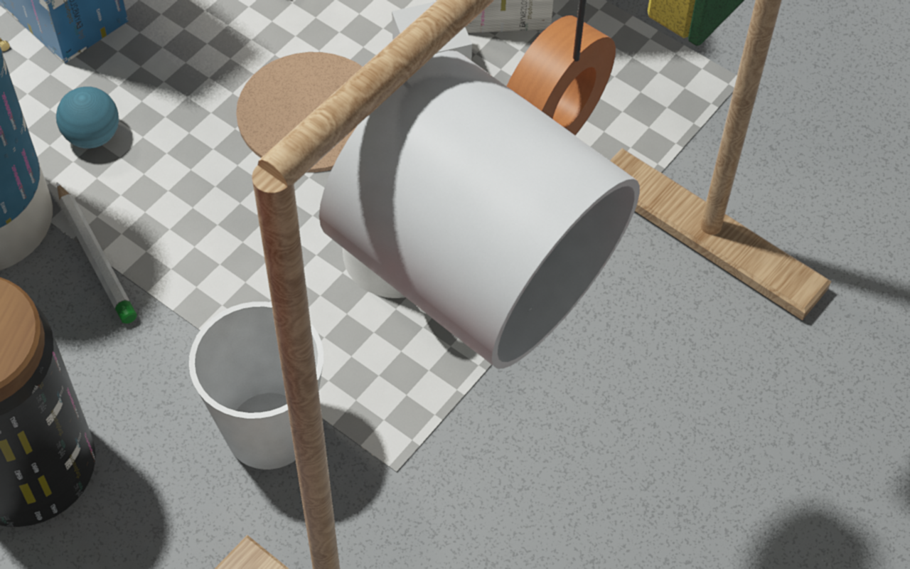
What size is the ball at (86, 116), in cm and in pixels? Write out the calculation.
Physical span: about 3.9 cm
Edge pixels: (59, 103), (115, 131)
Span in the image = sqrt((115 - 59)^2 + (131 - 103)^2) = 63 px
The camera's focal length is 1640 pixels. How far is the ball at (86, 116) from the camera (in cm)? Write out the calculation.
Depth = focal length * physical span / span in the image = 1640 * 3.9 / 63 = 101.5 cm
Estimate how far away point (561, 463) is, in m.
0.953
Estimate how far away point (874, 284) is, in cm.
102.2
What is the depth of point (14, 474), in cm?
86.9
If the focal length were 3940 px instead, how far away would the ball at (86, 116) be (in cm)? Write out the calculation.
Depth = focal length * physical span / span in the image = 3940 * 3.9 / 63 = 243.9 cm
